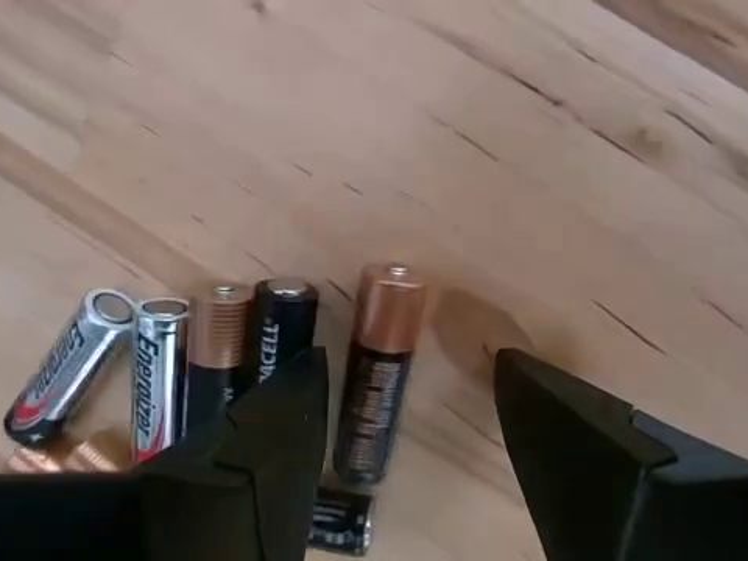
Sliding the silvery battery at pixel <94, 335> over to the black-and-silver battery at pixel <340, 535> would move it in the image in this vertical direction: down.
Since the copper-topped battery at pixel <391, 285> won't move, the silvery battery at pixel <94, 335> must go to the right in the image to meet it.
The side of the image the black-and-silver battery at pixel <340, 535> must move toward to reach the silvery battery at pixel <94, 335> is the left.
The vertical direction in the picture that takes the black-and-silver battery at pixel <340, 535> to the copper-topped battery at pixel <391, 285> is up.
